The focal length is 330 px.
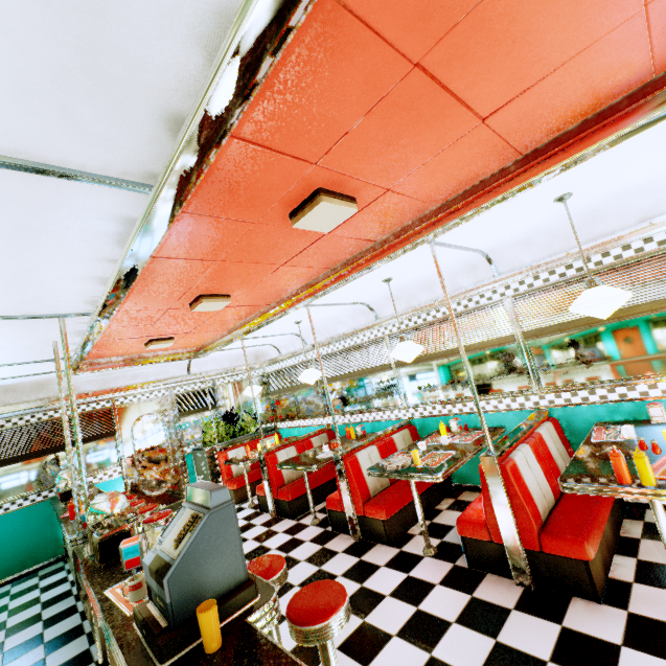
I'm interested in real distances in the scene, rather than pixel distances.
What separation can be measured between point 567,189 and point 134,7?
3.13m

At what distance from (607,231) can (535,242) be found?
631 millimetres

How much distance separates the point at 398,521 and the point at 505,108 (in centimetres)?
419

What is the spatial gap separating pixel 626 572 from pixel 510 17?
3832mm

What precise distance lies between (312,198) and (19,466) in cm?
740

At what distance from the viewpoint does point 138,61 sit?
38.8 inches

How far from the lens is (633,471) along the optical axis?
7.95ft

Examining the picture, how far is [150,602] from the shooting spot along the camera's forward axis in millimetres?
1593

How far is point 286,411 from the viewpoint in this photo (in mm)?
8056

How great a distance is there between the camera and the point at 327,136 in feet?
5.42

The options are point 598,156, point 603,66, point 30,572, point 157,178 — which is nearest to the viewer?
point 157,178

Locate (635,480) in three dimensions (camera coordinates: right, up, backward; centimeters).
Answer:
(206, -100, -229)

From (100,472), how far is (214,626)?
6.91m

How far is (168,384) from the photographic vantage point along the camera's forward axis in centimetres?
681

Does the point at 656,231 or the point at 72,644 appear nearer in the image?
the point at 656,231

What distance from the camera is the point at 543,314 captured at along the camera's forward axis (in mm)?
3948

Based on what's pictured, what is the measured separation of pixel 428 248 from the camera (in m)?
3.44

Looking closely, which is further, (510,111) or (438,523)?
(438,523)

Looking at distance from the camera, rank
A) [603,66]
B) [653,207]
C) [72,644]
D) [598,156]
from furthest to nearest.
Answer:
[72,644]
[653,207]
[598,156]
[603,66]

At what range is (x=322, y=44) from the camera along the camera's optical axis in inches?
46.6

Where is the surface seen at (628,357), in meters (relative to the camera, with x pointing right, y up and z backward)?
(3.07, -0.25, -3.48)

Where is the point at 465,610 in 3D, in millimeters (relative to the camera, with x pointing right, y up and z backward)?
(1073, -2241, -2713)

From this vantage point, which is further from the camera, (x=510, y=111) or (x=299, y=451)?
(x=299, y=451)
